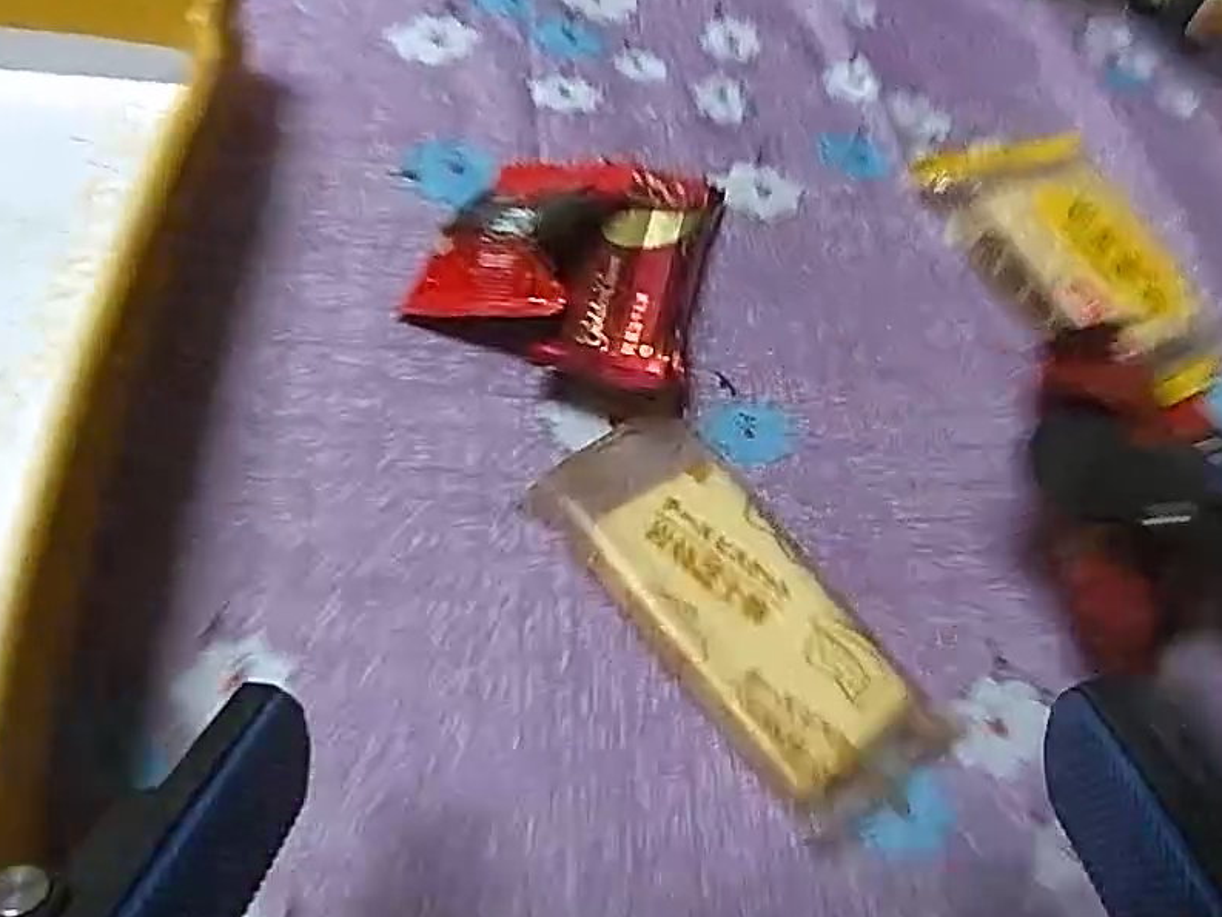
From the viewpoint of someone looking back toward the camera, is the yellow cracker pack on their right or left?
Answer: left
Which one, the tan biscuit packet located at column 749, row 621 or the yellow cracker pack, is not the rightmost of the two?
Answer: the tan biscuit packet
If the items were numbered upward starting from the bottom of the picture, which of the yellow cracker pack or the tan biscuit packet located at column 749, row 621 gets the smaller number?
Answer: the tan biscuit packet
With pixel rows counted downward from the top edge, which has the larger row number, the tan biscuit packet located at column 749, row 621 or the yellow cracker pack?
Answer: the tan biscuit packet
